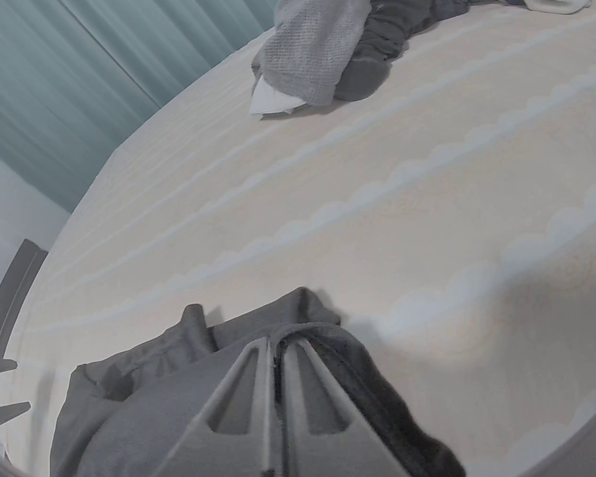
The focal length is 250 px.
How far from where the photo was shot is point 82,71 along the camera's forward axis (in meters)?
0.963

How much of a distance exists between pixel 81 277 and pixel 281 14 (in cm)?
52.2

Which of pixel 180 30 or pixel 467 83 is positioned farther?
pixel 180 30

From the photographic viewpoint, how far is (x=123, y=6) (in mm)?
768

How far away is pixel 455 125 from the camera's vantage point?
0.147 metres

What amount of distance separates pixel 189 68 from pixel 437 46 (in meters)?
1.432

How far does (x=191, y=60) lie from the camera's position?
1101 millimetres

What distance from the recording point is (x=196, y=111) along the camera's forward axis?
51.3 cm

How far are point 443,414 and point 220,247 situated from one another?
0.589 feet

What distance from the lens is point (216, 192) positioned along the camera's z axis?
24.8cm

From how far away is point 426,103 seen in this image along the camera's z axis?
0.171 m

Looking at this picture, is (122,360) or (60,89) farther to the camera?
(60,89)

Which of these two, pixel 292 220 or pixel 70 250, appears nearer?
pixel 292 220

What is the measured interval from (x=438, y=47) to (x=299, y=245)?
0.845ft

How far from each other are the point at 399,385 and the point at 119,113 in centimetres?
188.7

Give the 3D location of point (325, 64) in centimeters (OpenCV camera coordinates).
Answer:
(2.8, -15.3, 18.9)

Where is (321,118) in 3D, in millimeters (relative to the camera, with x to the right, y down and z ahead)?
(25, -119, 229)

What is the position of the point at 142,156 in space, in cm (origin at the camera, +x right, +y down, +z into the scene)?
(-42.4, -22.0, 57.1)

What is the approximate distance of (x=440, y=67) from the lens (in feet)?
0.605

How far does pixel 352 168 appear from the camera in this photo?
0.568 ft

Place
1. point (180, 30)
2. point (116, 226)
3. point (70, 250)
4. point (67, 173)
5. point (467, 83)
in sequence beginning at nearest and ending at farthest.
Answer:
point (467, 83) → point (116, 226) → point (70, 250) → point (180, 30) → point (67, 173)

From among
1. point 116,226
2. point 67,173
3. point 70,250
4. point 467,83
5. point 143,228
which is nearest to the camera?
point 467,83

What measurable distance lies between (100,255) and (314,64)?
42.5 cm
